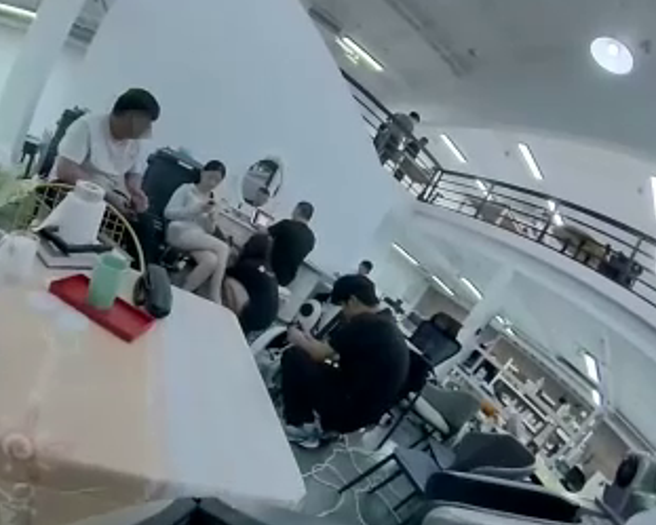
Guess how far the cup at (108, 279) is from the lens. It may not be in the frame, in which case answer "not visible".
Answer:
About 47 cm
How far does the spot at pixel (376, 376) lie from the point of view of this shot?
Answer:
About 159 cm
